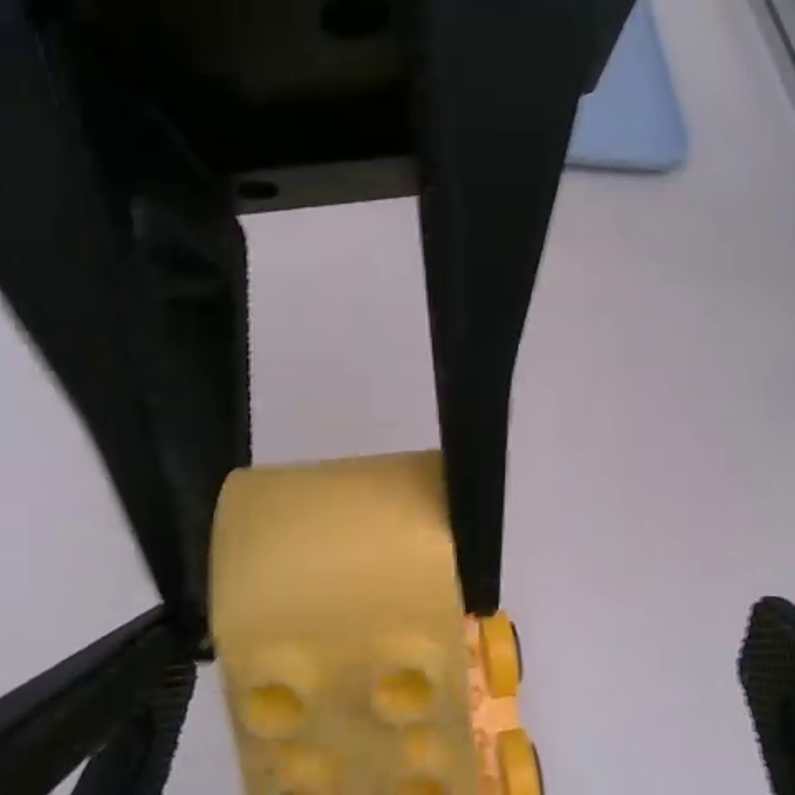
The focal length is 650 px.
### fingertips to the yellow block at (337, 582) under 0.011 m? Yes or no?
no

